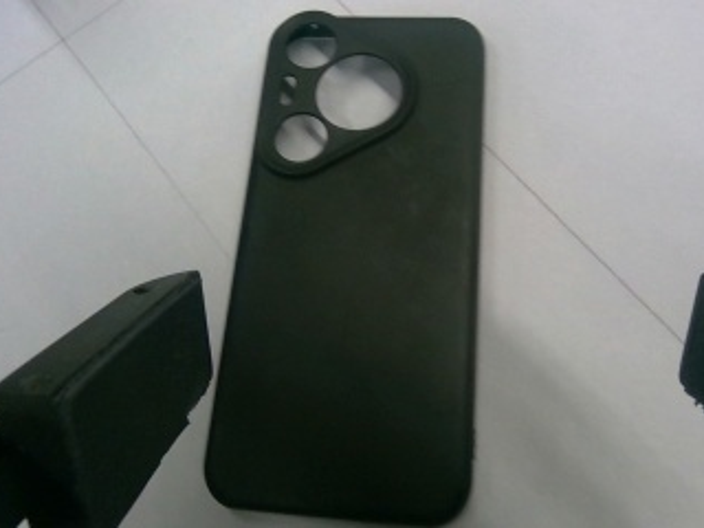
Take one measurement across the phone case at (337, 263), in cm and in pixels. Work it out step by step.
Physical size: about 7.6 cm
Opposite edges: (239, 254), (478, 276)
Apparent size = sqrt((478 - 239)^2 + (276 - 254)^2) = 240 px
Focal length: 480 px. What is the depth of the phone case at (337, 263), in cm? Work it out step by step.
Depth = focal length * physical size / apparent size = 480 * 7.6 / 240 = 15.2 cm
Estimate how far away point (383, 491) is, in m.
0.133
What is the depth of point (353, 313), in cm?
14.5
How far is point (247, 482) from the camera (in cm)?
13.5
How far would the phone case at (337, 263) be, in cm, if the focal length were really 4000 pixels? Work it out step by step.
Depth = focal length * physical size / apparent size = 4000 * 7.6 / 240 = 126.7 cm
